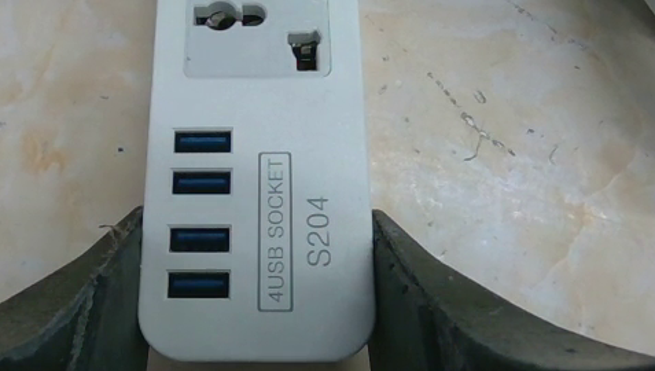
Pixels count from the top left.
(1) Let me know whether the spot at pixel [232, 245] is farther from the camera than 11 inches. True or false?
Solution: false
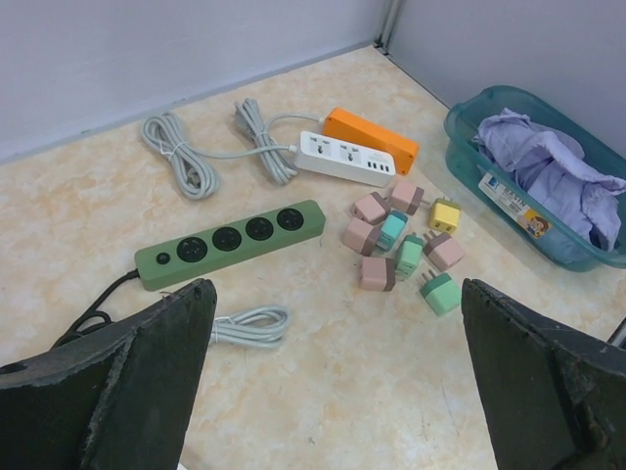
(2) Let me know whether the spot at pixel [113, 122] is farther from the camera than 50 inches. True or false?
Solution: false
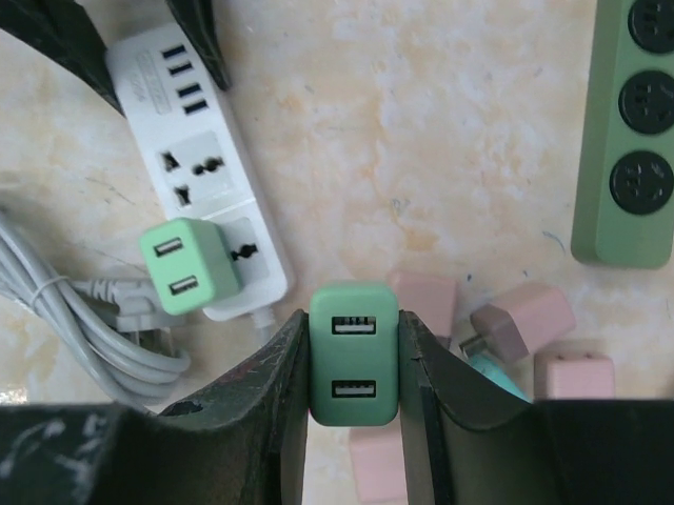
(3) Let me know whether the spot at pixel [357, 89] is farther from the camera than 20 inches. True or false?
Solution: false
